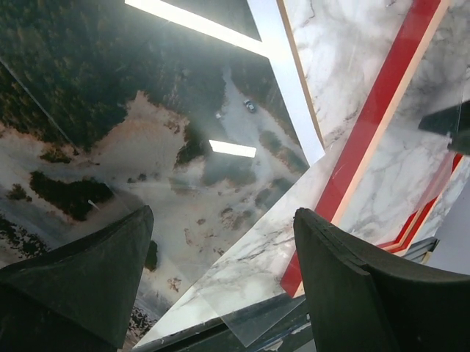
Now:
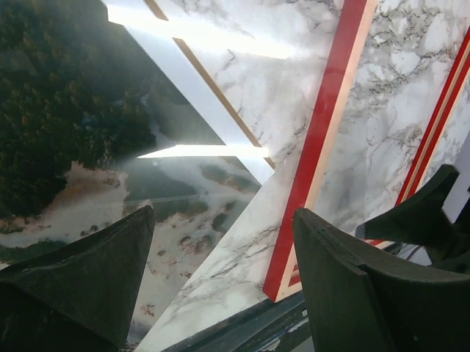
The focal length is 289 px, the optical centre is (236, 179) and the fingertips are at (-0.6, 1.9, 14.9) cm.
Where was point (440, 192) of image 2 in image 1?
out of view
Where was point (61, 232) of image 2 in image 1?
[108, 174]
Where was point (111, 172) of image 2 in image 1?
[173, 114]
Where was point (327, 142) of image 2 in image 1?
[376, 136]
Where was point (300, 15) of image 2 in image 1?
out of view
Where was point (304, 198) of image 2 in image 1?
[341, 192]
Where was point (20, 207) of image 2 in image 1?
[72, 133]
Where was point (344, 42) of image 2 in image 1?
[411, 30]
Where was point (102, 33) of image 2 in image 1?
out of view
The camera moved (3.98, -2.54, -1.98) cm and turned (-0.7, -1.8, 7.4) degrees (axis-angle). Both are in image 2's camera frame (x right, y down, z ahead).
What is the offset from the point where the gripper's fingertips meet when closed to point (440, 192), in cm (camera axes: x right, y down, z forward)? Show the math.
Same point in image 1: out of view, so can't triangulate
Depth: about 29.8 cm
Right of the camera: about 21.3 cm
Down from the camera: about 1.4 cm
From the fingertips = (right, down, depth) - fingertips = (21.3, 1.4, 29.8) - (-0.6, 1.9, 14.9) = (21.9, -0.5, 14.9) cm
Between the fingers? no
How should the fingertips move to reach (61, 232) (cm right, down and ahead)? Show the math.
Same point in image 1: (108, 174)
Lens distortion: small
Without the rotation = (108, 174) rotated by (0.7, 1.8, -7.4) degrees = (119, 186)
Shift in x = 119 - 61 = 58 px
Pixels from centre = 119 - 236 = -117 px
Depth = (focal length * move right - pixels from centre * move ahead) / shift = (289 * 3.98 - (-117) * (-1.98)) / 58 = (1150.22 - 231.66) / 58 = 918.56 / 58 = 15.8 cm
Right of the camera: about -9.7 cm
Down from the camera: about 3.0 cm
From the fingertips = (right, down, depth) - fingertips = (-9.7, 3.0, 15.8) - (-0.6, 1.9, 14.9) = (-9.1, 1.1, 0.9) cm
Between the fingers? no
